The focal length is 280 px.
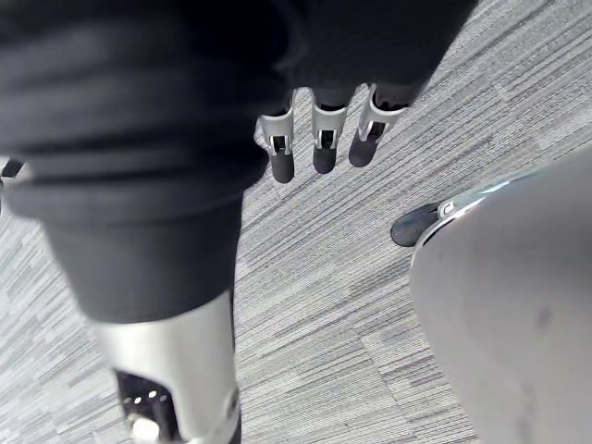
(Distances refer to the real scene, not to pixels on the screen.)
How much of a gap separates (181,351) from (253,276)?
26.16 inches

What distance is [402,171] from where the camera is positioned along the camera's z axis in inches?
22.65

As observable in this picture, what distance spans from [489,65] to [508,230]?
1.711 ft

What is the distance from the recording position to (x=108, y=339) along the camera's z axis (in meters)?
0.07

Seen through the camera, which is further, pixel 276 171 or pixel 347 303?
pixel 347 303

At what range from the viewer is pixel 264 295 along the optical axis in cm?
71.6

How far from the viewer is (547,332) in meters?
0.15

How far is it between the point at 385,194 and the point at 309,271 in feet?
0.79

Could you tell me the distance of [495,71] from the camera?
511 millimetres

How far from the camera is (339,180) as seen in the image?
2.050 feet

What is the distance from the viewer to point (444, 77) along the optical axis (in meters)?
0.54

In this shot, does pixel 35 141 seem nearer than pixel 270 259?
Yes

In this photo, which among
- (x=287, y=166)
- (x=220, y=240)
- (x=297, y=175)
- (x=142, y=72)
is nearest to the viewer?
(x=142, y=72)

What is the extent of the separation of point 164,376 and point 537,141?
0.67 metres

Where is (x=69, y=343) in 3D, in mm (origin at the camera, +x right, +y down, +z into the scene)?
(-793, 404, 1022)

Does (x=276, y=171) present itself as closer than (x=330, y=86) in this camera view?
No

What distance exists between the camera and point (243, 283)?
29.11 inches

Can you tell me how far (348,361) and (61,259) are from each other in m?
0.67

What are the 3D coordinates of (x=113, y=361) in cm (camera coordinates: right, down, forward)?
(-4.4, 3.2, 7.0)

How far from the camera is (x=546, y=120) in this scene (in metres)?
0.49

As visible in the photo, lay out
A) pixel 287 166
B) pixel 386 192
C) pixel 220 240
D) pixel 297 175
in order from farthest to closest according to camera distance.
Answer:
pixel 297 175
pixel 386 192
pixel 287 166
pixel 220 240

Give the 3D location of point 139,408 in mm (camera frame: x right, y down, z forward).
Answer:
(-38, 45, 72)

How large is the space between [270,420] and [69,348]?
0.81 meters
